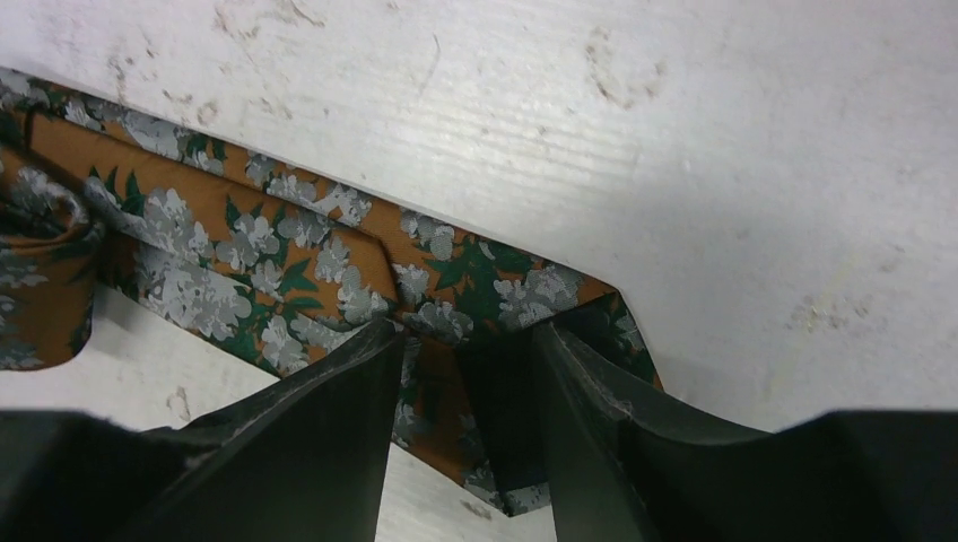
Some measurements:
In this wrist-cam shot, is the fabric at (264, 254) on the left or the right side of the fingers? Left
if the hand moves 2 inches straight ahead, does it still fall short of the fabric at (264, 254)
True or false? False
